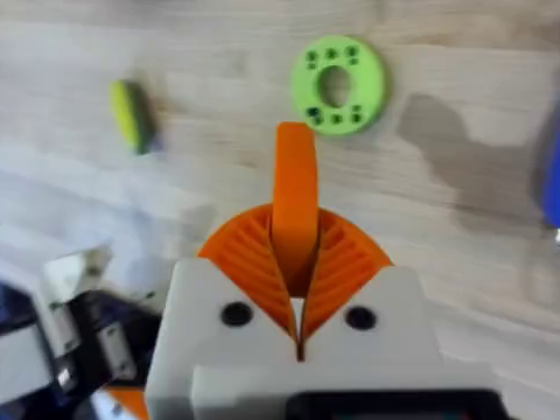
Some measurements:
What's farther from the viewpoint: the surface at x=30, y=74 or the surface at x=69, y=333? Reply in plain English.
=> Of the surface at x=30, y=74 and the surface at x=69, y=333, the more remote from the camera is the surface at x=30, y=74.
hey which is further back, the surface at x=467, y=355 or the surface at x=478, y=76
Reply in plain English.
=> Of the pair the surface at x=467, y=355 and the surface at x=478, y=76, the one farther out is the surface at x=467, y=355.
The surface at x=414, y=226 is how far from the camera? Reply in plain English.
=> The camera sees the surface at x=414, y=226 at a depth of 39.8 centimeters.
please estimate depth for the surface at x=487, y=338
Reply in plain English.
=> The surface at x=487, y=338 is at a depth of 39.0 centimeters.
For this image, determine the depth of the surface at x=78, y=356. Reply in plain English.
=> Measured from the camera, the surface at x=78, y=356 is 41.2 centimeters away.
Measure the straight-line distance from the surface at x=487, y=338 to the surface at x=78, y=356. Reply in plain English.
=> A straight line from the surface at x=487, y=338 to the surface at x=78, y=356 would be 38.3 centimeters long.
